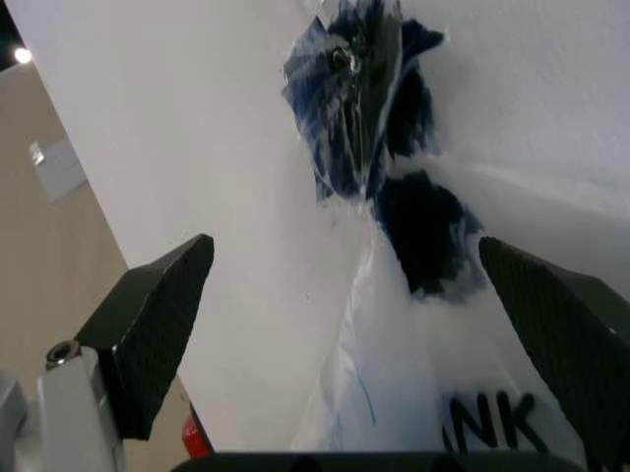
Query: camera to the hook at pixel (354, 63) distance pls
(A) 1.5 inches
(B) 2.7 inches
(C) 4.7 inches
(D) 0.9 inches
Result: C
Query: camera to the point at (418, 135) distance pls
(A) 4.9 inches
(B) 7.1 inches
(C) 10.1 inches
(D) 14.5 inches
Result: A
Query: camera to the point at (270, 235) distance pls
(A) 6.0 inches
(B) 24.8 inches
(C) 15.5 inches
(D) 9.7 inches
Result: D
